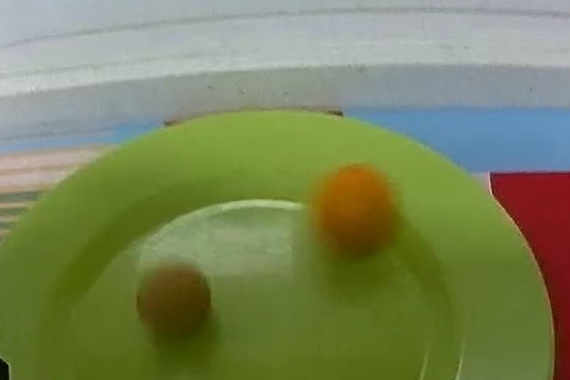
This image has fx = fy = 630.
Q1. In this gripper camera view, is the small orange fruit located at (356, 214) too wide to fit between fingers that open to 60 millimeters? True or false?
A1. False

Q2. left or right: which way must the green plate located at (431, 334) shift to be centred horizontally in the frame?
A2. Left

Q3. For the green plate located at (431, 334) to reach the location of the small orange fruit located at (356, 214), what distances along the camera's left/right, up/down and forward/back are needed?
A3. 23 millimeters to the left; 43 millimeters up; 22 millimeters forward

